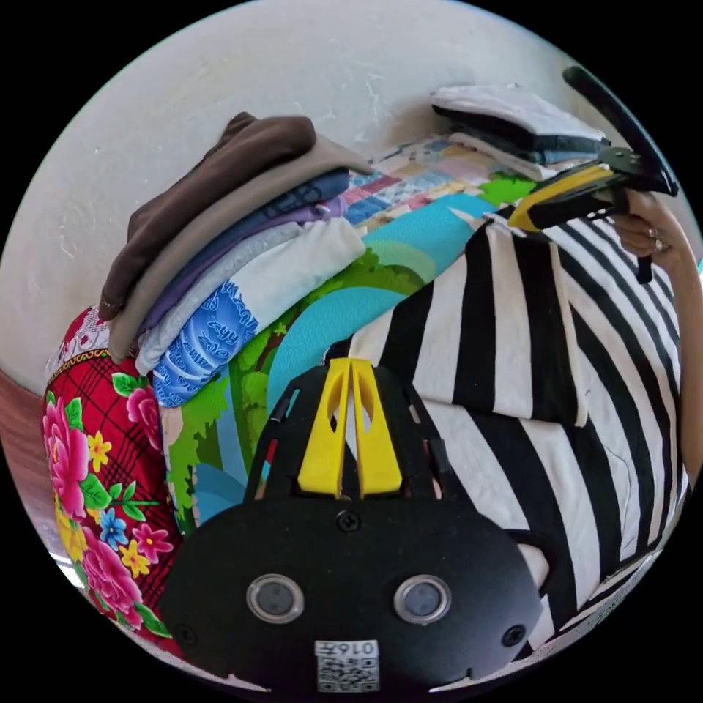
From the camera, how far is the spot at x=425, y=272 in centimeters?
The photo places the spot at x=425, y=272 at a depth of 22.9 cm.
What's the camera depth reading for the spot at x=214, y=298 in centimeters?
In this image, the depth of the spot at x=214, y=298 is roughly 22.3 cm.
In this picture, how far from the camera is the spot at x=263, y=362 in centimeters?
From where the picture was taken, the spot at x=263, y=362 is about 26.7 cm away.
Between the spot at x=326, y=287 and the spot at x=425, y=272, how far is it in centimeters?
The Euclidean distance from the spot at x=425, y=272 to the spot at x=326, y=287 measures 13.2 cm.
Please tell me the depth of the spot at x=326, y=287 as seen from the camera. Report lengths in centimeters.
The spot at x=326, y=287 appears at a camera distance of 27.1 cm.
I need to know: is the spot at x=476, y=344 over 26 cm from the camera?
no
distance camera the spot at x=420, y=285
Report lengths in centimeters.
The camera sees the spot at x=420, y=285 at a depth of 22.5 cm.
